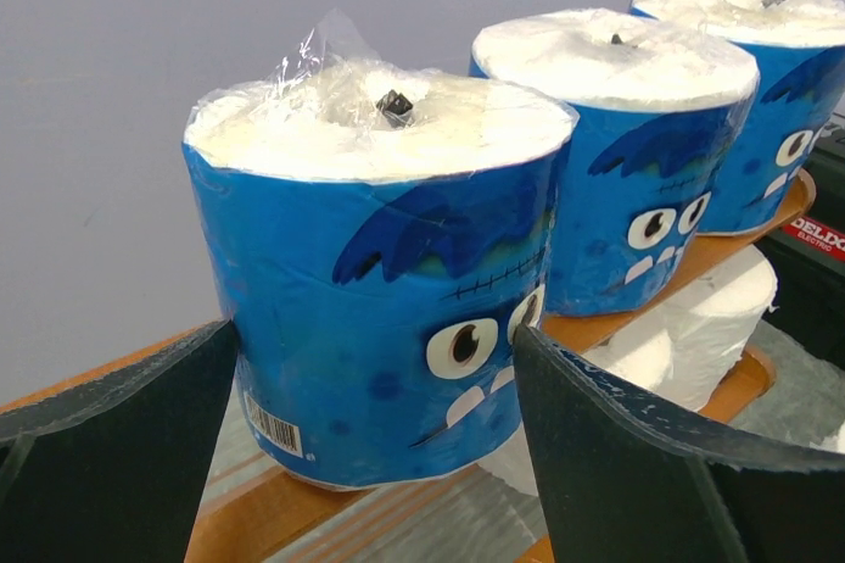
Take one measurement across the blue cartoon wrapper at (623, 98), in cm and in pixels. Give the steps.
True size ≈ 12.0 cm
Endpoints: (594, 9), (677, 265)
Apparent size = √((677 - 594)² + (265 - 9)²) = 269 px
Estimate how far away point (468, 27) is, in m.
0.490
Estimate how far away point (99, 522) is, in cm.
8.2
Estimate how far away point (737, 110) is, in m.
0.183
